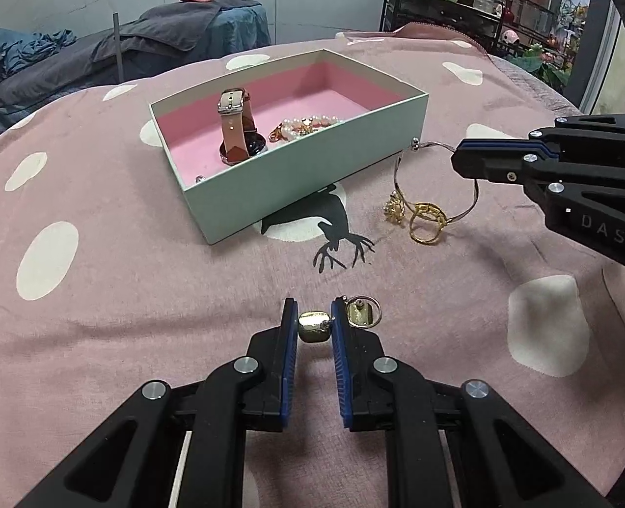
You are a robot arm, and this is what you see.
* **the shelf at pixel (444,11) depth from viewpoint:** 61.1 cm
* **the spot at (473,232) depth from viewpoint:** 17.9 cm
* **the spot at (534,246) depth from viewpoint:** 16.5 cm
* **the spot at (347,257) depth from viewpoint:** 17.6 cm
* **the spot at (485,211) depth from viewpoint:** 19.0 cm
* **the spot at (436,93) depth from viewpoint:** 30.0 cm
